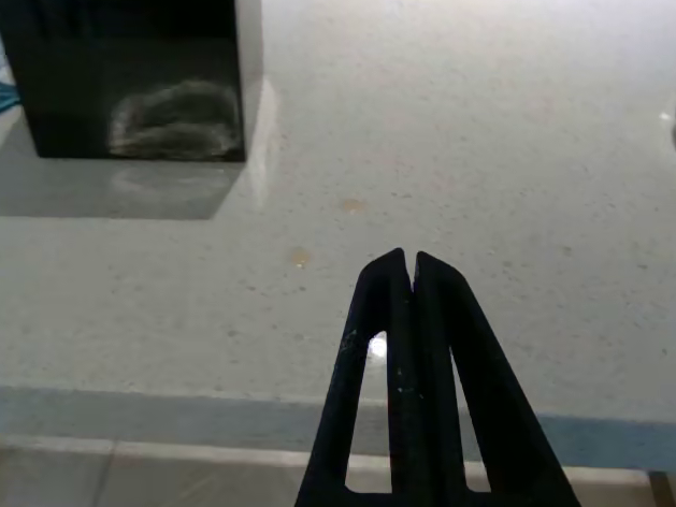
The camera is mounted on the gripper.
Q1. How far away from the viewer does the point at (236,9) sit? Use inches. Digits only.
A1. 14.1

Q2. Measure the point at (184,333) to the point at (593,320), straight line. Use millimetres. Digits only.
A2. 194

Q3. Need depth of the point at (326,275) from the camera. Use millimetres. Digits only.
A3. 353

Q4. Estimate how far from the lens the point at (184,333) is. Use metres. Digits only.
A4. 0.315

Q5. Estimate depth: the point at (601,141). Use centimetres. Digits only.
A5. 46.8

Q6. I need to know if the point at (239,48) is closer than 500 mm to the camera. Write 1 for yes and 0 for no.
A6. 1

